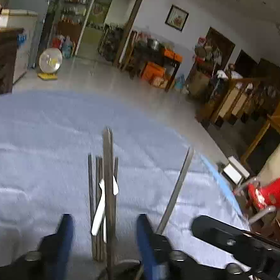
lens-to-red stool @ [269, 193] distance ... 1.5m
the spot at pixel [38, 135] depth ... 0.4m
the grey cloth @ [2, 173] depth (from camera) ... 0.3m
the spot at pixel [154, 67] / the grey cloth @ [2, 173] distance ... 4.7m
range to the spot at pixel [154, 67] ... 4.5m
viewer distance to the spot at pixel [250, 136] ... 3.0m
